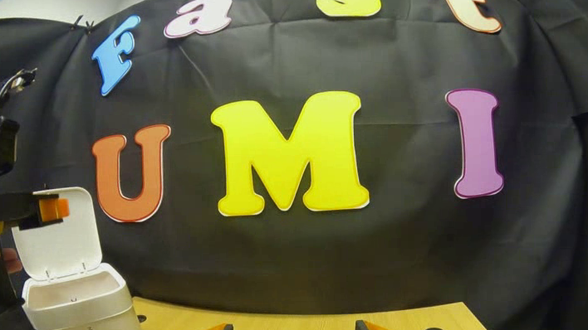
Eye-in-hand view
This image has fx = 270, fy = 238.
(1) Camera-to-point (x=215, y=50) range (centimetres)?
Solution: 66.9 centimeters
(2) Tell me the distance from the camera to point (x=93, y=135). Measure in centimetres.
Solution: 69.3 centimeters
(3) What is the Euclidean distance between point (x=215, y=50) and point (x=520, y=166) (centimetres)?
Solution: 89.7 centimeters
